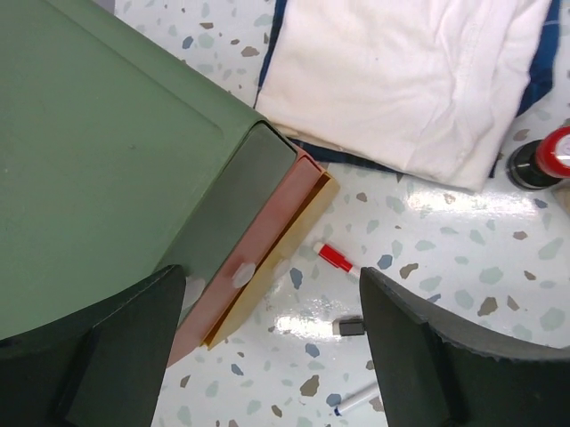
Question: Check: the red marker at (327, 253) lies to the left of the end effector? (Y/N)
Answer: N.

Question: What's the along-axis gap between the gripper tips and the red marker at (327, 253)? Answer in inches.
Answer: 4.6

